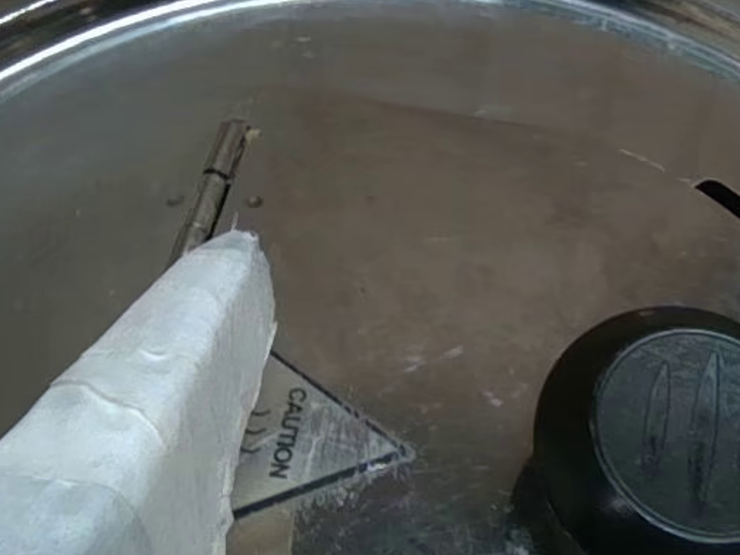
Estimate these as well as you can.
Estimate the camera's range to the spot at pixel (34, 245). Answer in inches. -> 7.0 in
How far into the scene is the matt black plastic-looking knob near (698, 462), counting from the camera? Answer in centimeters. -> 12.6 cm
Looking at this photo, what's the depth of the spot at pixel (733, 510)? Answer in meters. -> 0.122 m
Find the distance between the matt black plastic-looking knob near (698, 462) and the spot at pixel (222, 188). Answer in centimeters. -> 10.3 cm
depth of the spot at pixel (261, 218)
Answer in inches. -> 7.1 in
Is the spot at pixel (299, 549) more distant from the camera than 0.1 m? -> yes
